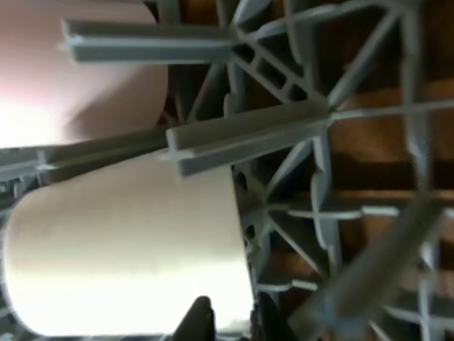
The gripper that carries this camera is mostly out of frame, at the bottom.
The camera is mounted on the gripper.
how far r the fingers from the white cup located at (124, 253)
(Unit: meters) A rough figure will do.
About 0.04 m.
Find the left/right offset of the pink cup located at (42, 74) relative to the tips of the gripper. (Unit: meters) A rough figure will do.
Left 0.07 m.
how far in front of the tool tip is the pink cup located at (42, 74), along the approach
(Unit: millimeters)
About 72 mm.
